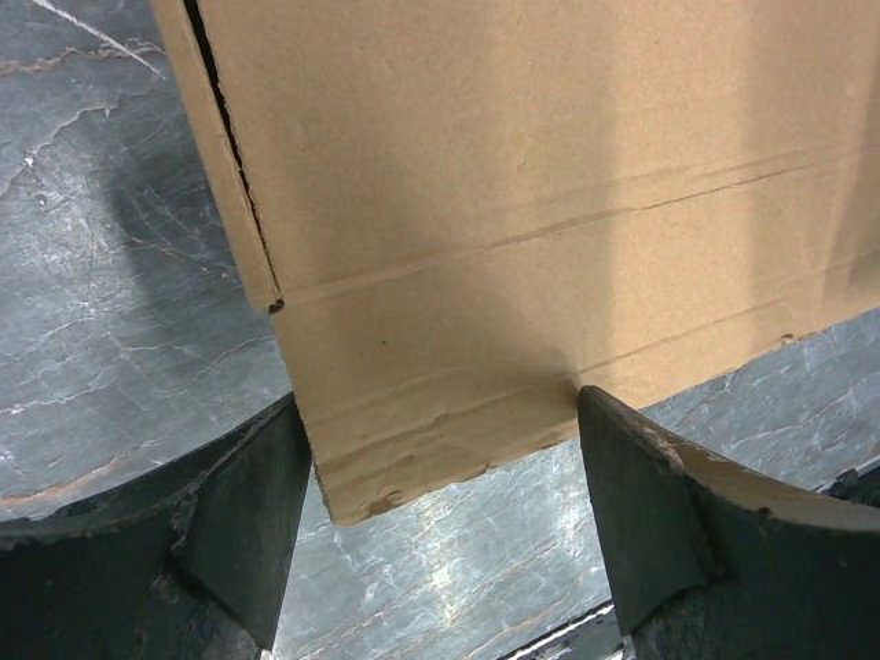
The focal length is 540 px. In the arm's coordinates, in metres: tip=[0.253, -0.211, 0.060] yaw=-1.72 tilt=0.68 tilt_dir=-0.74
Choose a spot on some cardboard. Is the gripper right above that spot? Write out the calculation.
Cardboard: pixel (492, 206)
Going straight down, the gripper lands at: (439, 398)
Gap right in the picture ≈ 0.005 m
Gap up in the picture ≈ 0.053 m
Picture right, in the arm's axes = (cos(yaw), sin(yaw)) = (cos(-1.72), sin(-1.72)) = (-0.149, -0.989)
Picture up, in the arm's axes = (-sin(yaw), cos(yaw)) = (0.989, -0.149)
Move = gap right * picture right + gap up * picture up = 0.005 * (-0.149, -0.989) + 0.053 * (0.989, -0.149) = (0.052, -0.013) m
New position = tip + move = (0.253, -0.211) + (0.052, -0.013) = (0.305, -0.224) m
Length of the move = sqrt(0.052^2 + (-0.013)^2) = 0.054 m
Lined up (within 0.02 m)? 0.054 >= 0.02, so no
